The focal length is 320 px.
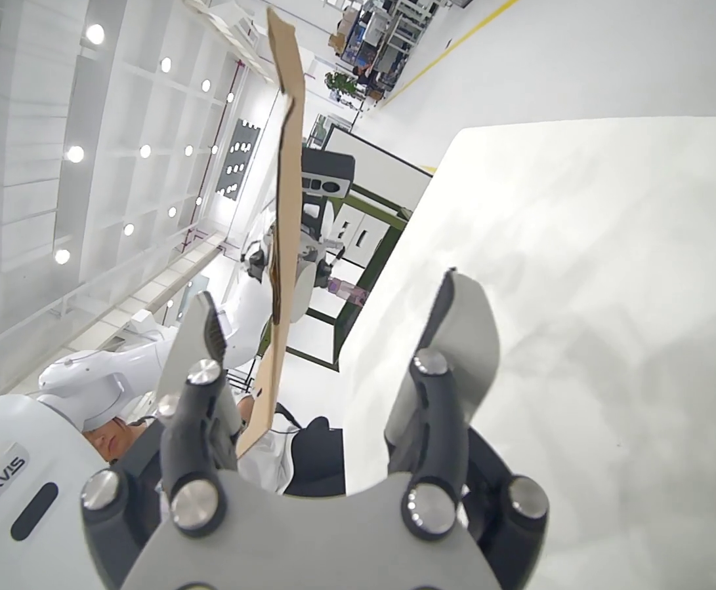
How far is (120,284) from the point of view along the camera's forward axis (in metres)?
5.300

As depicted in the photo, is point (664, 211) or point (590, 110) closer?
point (664, 211)

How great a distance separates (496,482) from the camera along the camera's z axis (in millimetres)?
72

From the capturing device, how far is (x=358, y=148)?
152.7cm

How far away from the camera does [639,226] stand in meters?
0.225

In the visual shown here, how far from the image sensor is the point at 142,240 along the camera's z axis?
5506 mm

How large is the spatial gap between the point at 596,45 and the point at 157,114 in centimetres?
569.1

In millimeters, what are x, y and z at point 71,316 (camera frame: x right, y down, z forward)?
(-4626, 346, 4463)

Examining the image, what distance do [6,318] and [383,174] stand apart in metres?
5.339

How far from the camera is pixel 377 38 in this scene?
3.941m

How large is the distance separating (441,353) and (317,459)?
94.6 centimetres

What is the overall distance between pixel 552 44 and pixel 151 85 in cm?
521.7

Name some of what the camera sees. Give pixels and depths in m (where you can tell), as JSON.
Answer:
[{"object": "carton", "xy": [286, 219]}, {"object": "table", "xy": [573, 251], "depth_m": 0.275}]

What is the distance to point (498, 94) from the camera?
5.905 feet

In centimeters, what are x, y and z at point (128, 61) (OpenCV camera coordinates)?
(-312.2, -320.6, 362.8)

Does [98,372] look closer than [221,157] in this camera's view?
Yes

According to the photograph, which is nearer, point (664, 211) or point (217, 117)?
point (664, 211)

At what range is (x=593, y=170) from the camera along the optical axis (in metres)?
0.278
